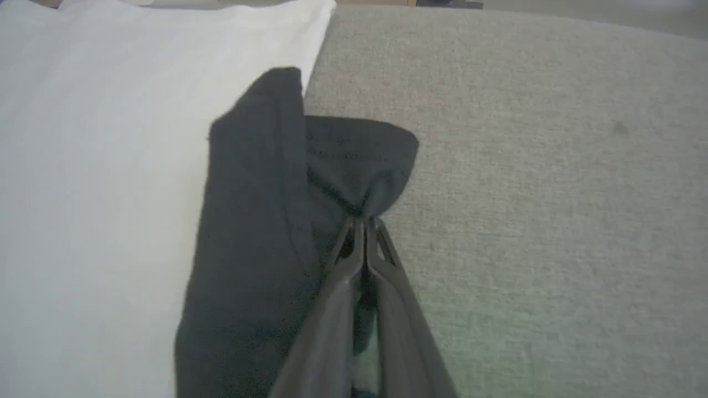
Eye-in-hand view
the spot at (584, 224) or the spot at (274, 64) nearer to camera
The spot at (584, 224) is the nearer one.
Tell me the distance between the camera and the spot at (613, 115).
Somewhere near 4.7 inches.
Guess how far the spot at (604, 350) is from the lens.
The depth is 3.4 inches.
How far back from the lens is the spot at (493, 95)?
Maybe 4.9 inches.
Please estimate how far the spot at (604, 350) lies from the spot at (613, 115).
4.0 inches
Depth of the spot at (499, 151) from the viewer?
Depth: 4.4 inches.
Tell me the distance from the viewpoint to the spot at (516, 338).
About 3.4 inches.
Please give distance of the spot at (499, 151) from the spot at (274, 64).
The distance is about 4.5 inches.
